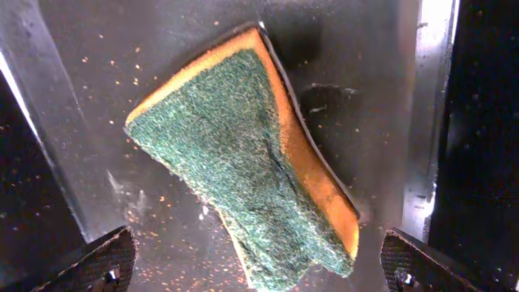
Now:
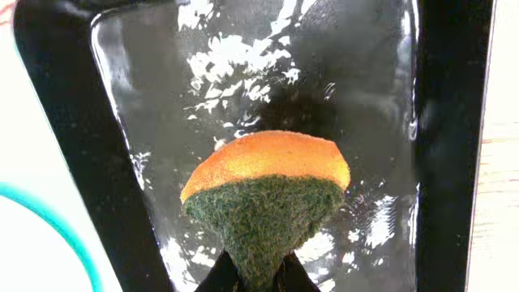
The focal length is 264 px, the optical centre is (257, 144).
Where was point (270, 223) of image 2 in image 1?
moved
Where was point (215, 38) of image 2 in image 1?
out of view
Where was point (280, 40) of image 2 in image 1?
out of view
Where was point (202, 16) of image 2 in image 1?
out of view
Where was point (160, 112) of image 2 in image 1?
[85, 89]
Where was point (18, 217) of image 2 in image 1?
out of view
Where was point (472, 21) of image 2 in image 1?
out of view
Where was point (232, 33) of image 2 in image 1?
out of view
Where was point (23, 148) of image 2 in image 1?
out of view
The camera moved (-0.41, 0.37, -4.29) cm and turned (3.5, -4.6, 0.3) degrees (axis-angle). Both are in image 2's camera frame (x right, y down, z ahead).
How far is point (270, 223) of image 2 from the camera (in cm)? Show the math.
Same point in image 1: it moved, so can't triangulate
Depth by eye ≈ 7.5 cm
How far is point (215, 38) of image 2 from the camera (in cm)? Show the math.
Same point in image 1: out of view, so can't triangulate
Depth by eye ≈ 13.8 cm
